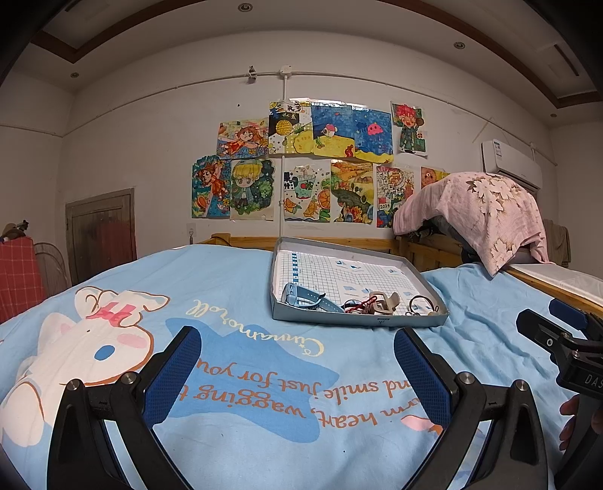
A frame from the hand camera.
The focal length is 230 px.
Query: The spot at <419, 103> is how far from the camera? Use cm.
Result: 113.1 cm.
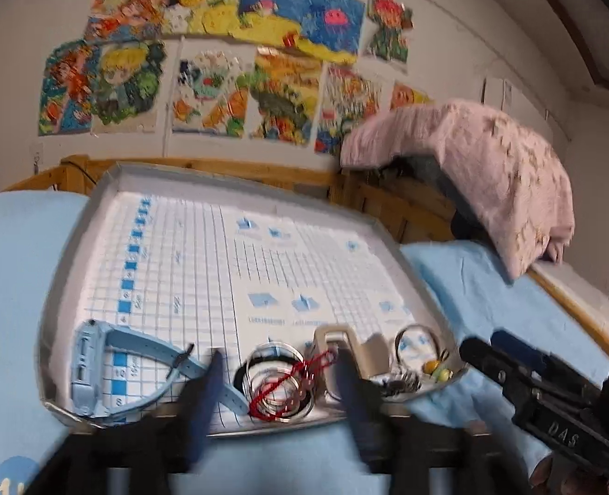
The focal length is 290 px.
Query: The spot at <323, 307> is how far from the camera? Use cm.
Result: 26.0 cm.
